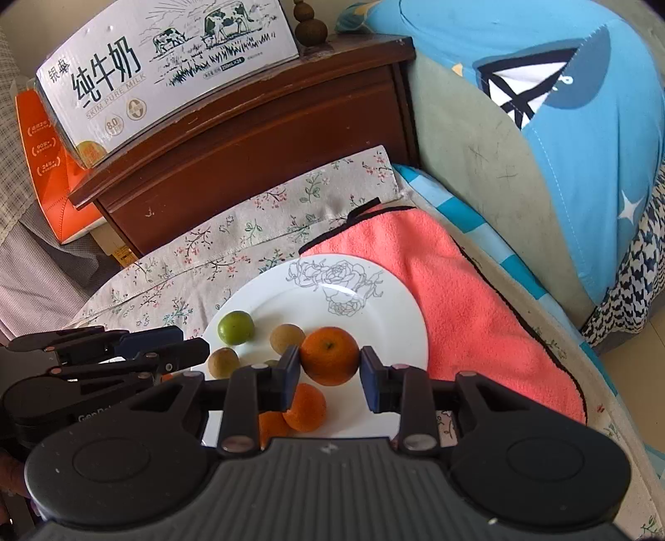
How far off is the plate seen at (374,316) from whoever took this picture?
23.9cm
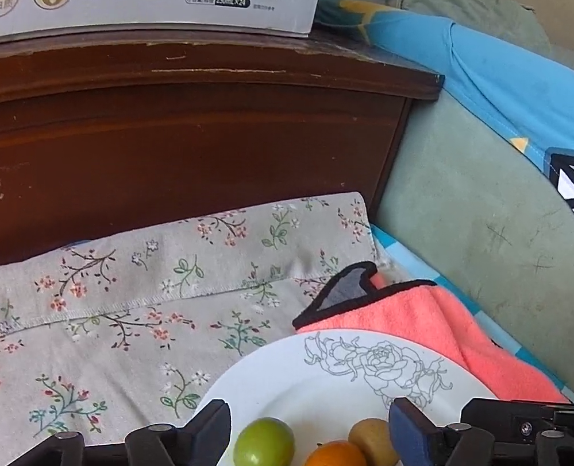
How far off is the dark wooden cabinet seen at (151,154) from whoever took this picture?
30.2cm
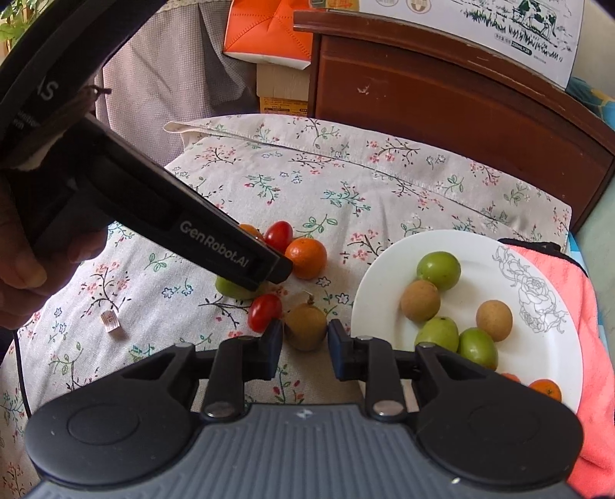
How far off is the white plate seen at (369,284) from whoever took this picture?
18.9cm
